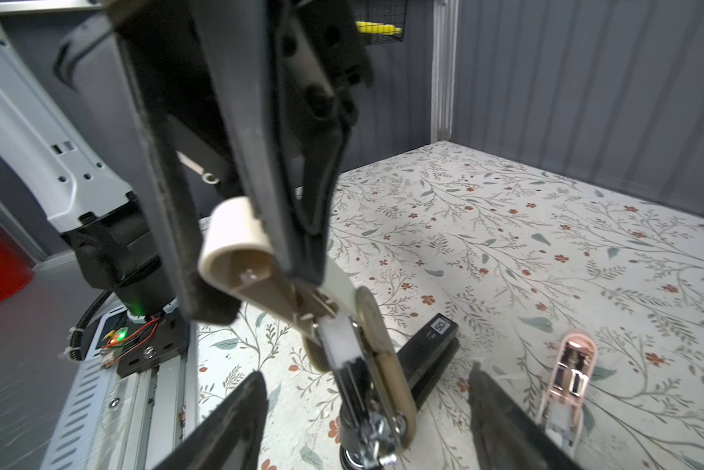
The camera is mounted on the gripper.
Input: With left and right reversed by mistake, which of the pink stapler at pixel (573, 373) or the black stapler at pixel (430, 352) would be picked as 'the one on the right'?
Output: The black stapler.
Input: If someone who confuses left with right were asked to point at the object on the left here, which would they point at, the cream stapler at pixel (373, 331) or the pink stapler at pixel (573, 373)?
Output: The pink stapler.
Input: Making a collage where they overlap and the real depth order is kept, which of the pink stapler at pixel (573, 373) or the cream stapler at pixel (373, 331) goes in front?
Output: The cream stapler.
